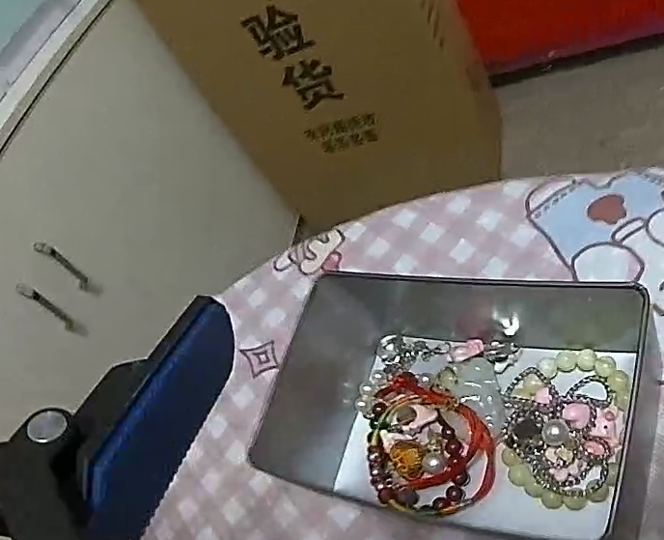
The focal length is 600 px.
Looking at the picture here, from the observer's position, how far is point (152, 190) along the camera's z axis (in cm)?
98.7

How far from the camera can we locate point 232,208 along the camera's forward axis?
117.2 cm

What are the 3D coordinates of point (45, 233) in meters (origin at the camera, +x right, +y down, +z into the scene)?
(-0.414, -0.030, 0.790)

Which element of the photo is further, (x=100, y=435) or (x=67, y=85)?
(x=67, y=85)

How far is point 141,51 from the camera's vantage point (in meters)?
0.972

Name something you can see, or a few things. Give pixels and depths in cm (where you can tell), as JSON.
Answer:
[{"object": "pale green bead bracelet", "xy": [607, 371]}, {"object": "curved white cabinet", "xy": [105, 183], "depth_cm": 89.9}, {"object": "tall cardboard box", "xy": [318, 10], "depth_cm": 88.7}, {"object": "silver metal tin", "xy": [318, 376], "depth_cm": 26.8}]

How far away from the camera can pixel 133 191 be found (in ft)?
3.118

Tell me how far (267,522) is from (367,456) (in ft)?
0.223

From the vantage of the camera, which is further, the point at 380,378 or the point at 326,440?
the point at 380,378

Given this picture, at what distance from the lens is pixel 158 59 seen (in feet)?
3.315

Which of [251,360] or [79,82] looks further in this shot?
[79,82]

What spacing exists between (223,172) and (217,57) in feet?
0.770

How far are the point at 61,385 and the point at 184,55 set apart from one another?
0.609 metres

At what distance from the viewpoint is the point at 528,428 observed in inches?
9.47

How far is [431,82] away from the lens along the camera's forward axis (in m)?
0.985

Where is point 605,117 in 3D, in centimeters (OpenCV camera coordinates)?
(60.1, -32.7, 118.6)

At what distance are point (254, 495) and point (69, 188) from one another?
67.5cm

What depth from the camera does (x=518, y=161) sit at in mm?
1252
